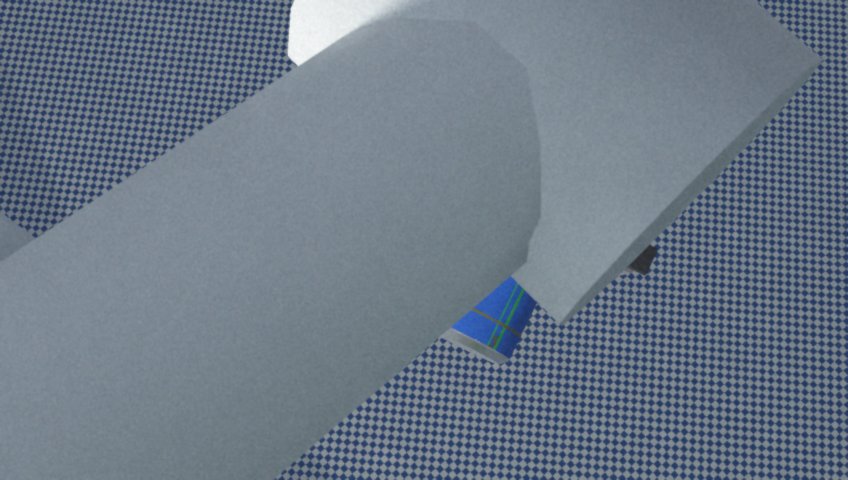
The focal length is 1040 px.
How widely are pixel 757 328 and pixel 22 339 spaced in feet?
5.20

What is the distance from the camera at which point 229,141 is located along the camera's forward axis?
23.2cm

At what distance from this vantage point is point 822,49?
178.7 cm

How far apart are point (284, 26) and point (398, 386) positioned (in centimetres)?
65.2

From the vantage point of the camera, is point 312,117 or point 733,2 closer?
point 312,117

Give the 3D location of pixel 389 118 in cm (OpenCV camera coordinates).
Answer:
(-0.8, -2.7, 23.4)

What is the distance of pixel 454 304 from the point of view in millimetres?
248

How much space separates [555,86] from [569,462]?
55.94 inches

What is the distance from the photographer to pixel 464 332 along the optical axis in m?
0.55

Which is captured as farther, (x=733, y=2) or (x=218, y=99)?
(x=218, y=99)

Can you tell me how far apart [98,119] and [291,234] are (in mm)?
1628

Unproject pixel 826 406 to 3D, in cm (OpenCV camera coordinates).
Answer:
(62.9, 26.0, 162.4)

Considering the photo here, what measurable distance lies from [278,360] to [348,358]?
0.060 ft

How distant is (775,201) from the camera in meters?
1.71

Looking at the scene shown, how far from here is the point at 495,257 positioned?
0.814ft

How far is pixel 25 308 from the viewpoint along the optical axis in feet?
0.67

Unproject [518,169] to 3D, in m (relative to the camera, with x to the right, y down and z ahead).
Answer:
(0.022, -0.017, 0.244)

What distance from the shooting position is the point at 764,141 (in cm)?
174.1

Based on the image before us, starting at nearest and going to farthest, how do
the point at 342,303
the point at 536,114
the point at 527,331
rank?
the point at 342,303 < the point at 536,114 < the point at 527,331

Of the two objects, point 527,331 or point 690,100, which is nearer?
point 690,100

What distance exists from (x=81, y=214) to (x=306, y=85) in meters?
0.06

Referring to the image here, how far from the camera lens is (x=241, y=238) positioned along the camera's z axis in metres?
0.22

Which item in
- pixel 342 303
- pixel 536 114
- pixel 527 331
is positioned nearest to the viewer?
pixel 342 303
